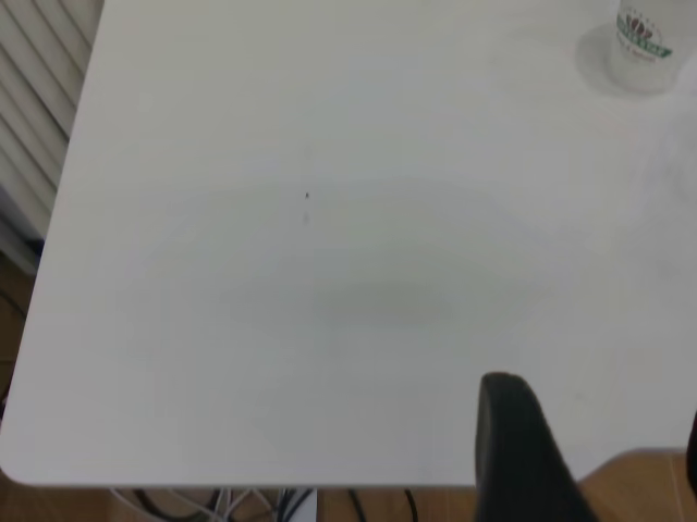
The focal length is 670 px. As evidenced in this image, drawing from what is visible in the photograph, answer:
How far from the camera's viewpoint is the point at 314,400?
489mm

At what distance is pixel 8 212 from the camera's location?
3.874 ft

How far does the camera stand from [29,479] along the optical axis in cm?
48.0

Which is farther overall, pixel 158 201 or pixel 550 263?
pixel 158 201

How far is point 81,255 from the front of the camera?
557 mm

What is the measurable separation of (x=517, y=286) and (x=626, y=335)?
0.085 metres

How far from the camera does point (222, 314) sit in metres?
0.525

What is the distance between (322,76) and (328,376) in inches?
11.40

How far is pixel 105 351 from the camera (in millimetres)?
518

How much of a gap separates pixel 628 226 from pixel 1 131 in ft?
2.305

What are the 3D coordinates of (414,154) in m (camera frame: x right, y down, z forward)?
(0.051, -0.099, 0.577)

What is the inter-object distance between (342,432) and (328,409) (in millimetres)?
20

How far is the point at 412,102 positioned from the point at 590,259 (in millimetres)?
210

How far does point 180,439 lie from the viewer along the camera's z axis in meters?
0.484

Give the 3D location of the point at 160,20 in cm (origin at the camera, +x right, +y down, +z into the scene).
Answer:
(-19.4, -24.8, 66.9)

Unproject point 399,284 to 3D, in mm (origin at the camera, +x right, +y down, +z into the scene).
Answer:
(34, 12, 525)

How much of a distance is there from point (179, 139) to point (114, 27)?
161mm

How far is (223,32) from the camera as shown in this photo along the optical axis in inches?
25.82

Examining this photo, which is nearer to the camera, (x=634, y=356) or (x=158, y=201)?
(x=634, y=356)

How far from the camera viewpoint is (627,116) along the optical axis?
0.578m

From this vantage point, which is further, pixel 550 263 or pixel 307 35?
pixel 307 35

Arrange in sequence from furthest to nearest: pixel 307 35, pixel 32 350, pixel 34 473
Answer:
pixel 307 35, pixel 32 350, pixel 34 473

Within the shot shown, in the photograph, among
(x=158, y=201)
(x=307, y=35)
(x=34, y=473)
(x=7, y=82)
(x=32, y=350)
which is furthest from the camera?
(x=7, y=82)
